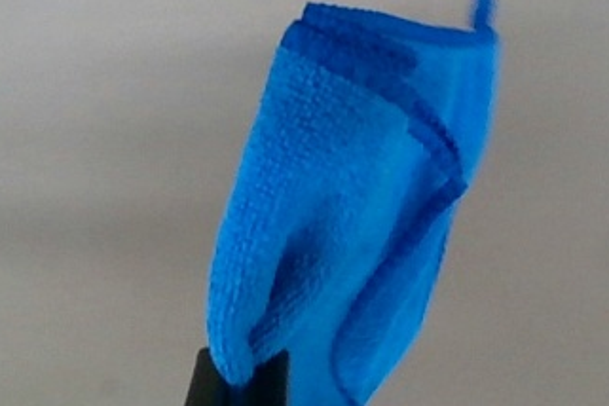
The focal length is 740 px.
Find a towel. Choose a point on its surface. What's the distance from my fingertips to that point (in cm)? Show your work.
Where the fingertips would meet: at (242, 388), depth: about 16.4 cm
Towel: at (365, 147), depth: about 14.6 cm
Forward = object depth - fingertip depth = 14.6 - 16.4 = -1.8 cm
Right of the fingertips: about 2.5 cm
Down from the fingertips: about -5.5 cm
Straight-line distance = sqrt(forward^2 + right^2 + down^2) = sqrt((-1.8)^2 + 2.5^2 + (-5.5)^2) = 6.3 cm
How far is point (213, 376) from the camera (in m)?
0.145
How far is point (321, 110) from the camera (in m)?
0.144
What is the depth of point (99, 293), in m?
0.585
